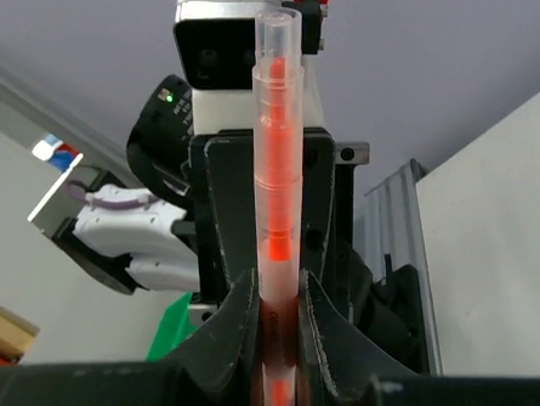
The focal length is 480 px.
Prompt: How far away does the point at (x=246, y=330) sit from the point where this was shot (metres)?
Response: 0.094 metres.

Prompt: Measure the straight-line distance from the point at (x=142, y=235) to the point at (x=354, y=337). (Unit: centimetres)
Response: 37.7 centimetres.

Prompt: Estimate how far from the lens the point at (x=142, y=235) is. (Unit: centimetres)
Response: 44.3 centimetres.

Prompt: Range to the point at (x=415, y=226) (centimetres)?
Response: 59.3 centimetres.

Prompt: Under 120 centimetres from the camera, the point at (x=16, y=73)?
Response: Yes.

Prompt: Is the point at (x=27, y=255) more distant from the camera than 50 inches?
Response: Yes.

